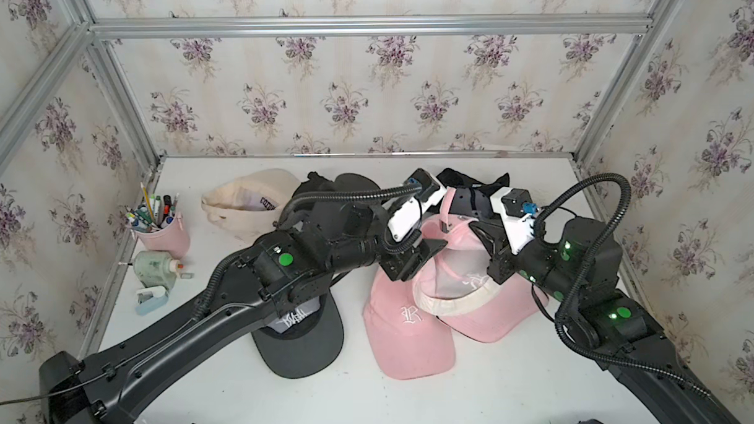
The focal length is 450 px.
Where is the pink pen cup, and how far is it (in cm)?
(155, 221), 99.0 cm
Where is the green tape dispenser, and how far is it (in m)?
(155, 269), 0.925 m
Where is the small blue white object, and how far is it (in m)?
(147, 299), 0.945 m
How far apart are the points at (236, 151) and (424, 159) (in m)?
0.530
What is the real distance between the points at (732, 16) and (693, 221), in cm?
38.3
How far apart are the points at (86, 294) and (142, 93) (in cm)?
49.3
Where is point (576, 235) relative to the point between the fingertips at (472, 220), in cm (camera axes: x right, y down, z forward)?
8.1, 1.0, -18.3
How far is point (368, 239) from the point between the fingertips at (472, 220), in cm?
25.4
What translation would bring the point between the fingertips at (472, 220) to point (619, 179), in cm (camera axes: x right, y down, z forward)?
11.0, -5.7, -22.7
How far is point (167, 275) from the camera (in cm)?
94.4
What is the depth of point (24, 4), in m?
0.800
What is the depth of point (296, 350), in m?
0.882
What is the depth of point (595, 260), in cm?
53.7
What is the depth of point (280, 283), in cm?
46.4
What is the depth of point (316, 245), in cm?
51.0
